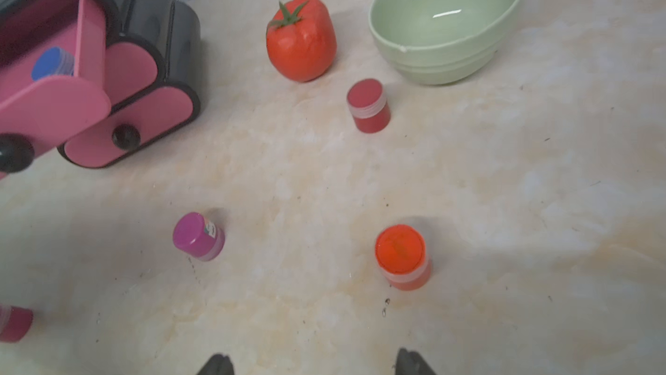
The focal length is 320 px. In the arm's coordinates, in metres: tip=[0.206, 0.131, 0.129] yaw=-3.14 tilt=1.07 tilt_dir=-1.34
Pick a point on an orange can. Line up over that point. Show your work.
Orange can: at (401, 253)
Going straight down, the gripper lands at: (393, 374)
Offset right in the image: about 0.018 m
Offset up in the image: about 0.057 m
Image right, in the arm's axes = (cos(yaw), sin(yaw)) = (cos(-3.14), sin(-3.14)) = (-1.000, -0.002)
Image up, in the arm's axes = (-sin(yaw), cos(yaw)) = (0.002, -1.000)
Move = offset right * image right + offset up * image up = 0.018 * (-1.000, -0.002) + 0.057 * (0.002, -1.000) = (-0.018, -0.057) m
Target = tip + move = (0.206, 0.131) + (-0.018, -0.057) = (0.188, 0.074) m
Length of the move = sqrt((-0.018)^2 + (-0.057)^2) = 0.060 m
Lined up before the move (within 0.02 m)? 0.060 >= 0.02, so no
